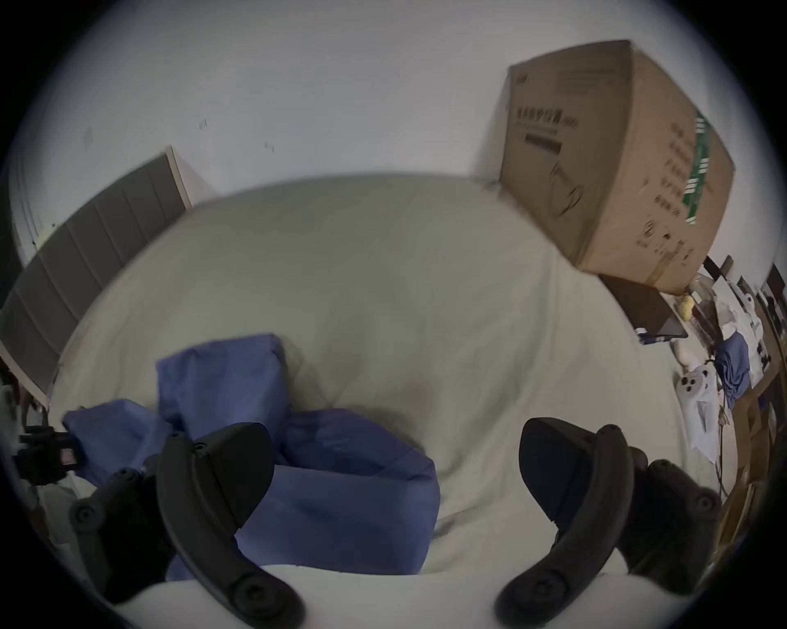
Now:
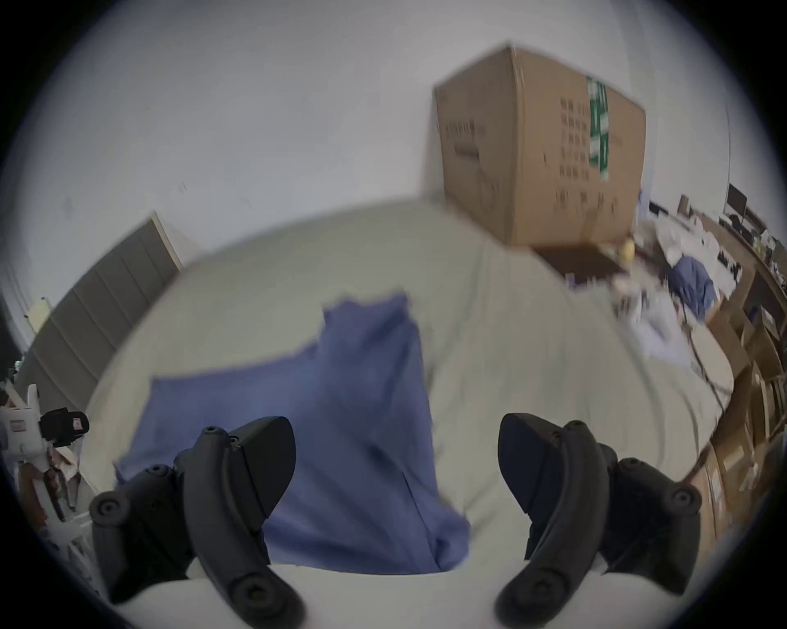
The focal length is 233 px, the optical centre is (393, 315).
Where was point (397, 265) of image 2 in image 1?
[440, 257]
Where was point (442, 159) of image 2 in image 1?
[505, 143]
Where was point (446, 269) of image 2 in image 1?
[504, 280]
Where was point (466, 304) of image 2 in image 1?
[528, 341]
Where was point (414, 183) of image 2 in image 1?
[469, 162]
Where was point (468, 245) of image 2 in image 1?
[530, 253]
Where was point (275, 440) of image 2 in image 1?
on the gripper
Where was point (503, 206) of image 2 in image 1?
[583, 217]
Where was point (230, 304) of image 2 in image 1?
[219, 264]
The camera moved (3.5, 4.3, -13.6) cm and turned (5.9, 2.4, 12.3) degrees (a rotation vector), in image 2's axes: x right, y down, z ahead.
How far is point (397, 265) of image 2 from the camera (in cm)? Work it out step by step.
Same point in image 1: (440, 257)
Lens distortion: small
With the camera's turn undone = (440, 257) rotated by (-5.9, -2.4, -12.3) degrees = (419, 275)
Parallax in x = 419 − 397 = 22 px
Pixels from centre = 419 − 393 = 26 px
Depth = (focal length × move right − pixels from centre × move ahead) / parallax = (233 × 3.5 − 26 × (-13.6)) / 22 = (815.5 − (-353.6)) / 22 = 1169.1 / 22 = 53.1 cm
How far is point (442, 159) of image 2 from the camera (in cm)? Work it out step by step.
Same point in image 1: (505, 143)
Lens distortion: too large to triangulate
Depth by eye ≈ 86.5 cm
